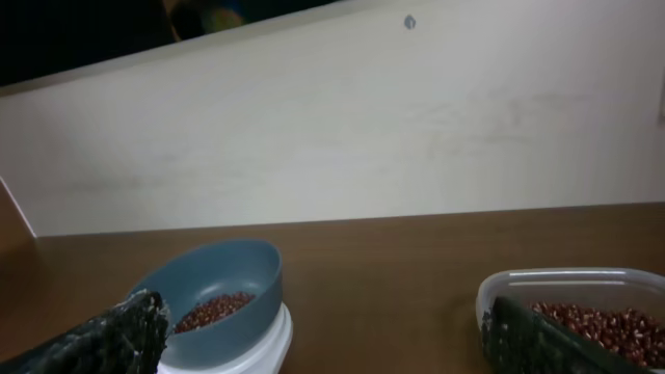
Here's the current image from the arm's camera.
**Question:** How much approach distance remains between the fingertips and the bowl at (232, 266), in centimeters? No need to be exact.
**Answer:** 28 cm

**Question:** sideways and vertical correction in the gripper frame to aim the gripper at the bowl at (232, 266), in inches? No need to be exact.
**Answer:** 5 in to the left / 8 in down

